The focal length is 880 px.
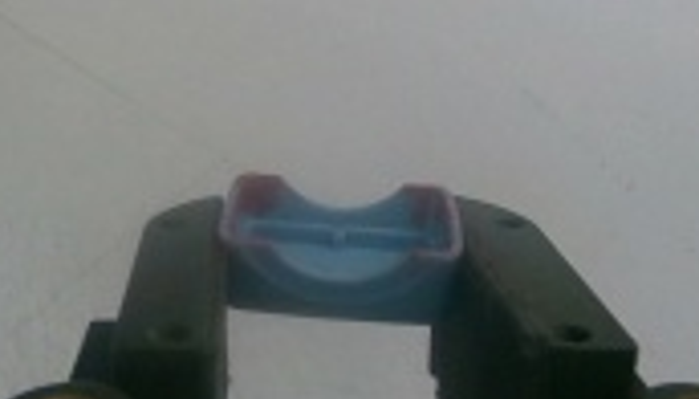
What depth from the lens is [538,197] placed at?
0.23 metres

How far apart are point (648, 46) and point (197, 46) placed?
14.6 centimetres

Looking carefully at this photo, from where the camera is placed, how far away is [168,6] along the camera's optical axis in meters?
0.25

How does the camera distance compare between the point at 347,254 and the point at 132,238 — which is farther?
the point at 132,238

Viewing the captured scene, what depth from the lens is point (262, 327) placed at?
6.92 inches

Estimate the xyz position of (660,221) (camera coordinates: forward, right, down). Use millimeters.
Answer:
(231, 77, 6)

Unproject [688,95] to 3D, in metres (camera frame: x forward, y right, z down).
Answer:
(0.278, 0.101, -0.031)

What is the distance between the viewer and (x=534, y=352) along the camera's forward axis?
0.07 metres

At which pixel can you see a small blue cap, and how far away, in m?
[339,242], 0.083 m

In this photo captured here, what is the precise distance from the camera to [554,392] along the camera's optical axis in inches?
2.77

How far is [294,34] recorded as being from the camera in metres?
0.25

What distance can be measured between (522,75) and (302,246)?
193 millimetres

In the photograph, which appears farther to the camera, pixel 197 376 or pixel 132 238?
pixel 132 238

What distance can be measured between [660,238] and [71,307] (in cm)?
14.3

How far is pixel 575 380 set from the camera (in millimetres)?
71

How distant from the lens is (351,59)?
24.9 cm

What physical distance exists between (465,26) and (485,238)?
0.656ft
